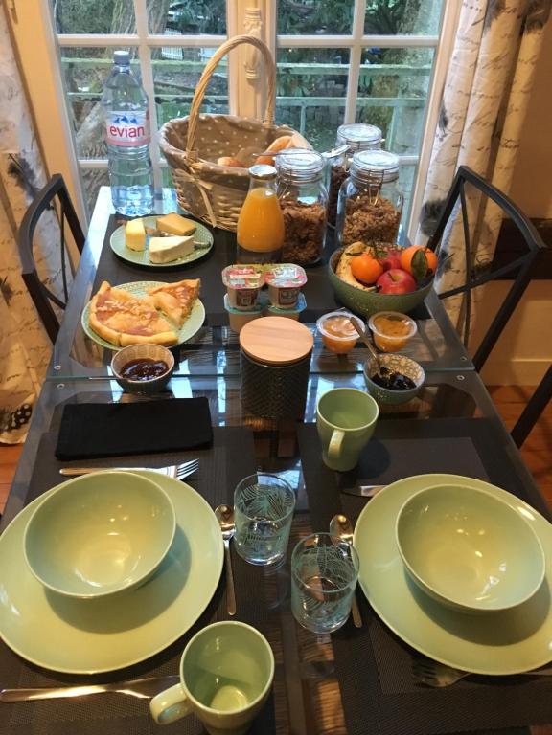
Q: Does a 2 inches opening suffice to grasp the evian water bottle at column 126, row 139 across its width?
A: No
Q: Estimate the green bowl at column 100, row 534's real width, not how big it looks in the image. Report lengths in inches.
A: 6.8 inches or so.
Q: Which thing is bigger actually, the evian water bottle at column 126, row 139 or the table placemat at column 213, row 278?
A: The table placemat comes out bigger.
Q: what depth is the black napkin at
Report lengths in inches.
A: 46.3 inches, roughly.
